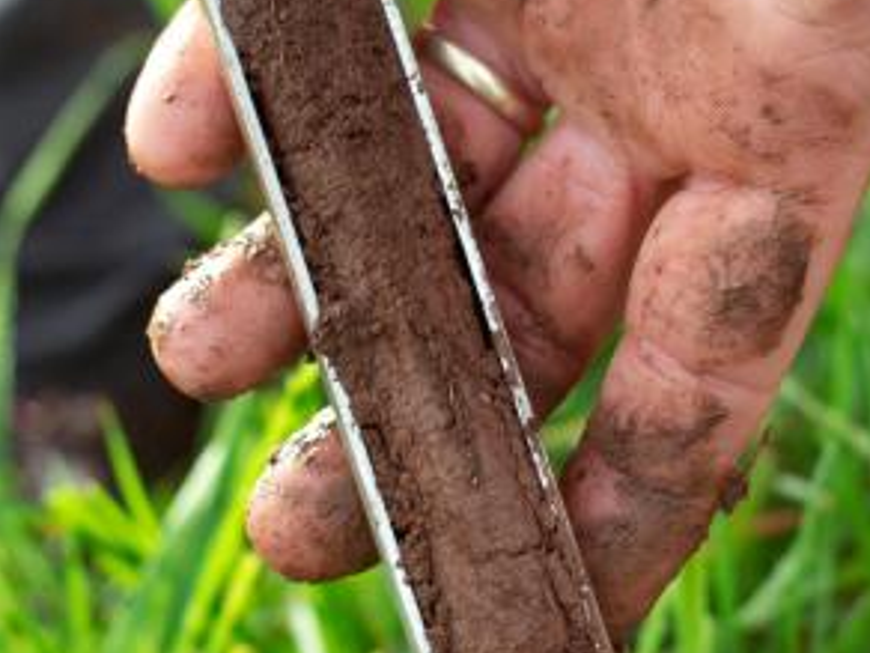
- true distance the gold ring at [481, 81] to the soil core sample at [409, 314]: 4 cm
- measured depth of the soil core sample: 34 cm
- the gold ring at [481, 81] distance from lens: 38 cm
